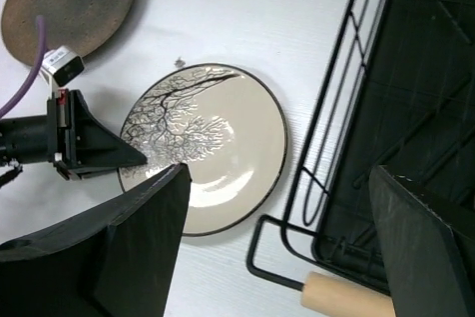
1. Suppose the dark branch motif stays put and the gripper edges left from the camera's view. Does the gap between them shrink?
yes
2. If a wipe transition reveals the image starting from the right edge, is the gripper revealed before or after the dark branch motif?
before
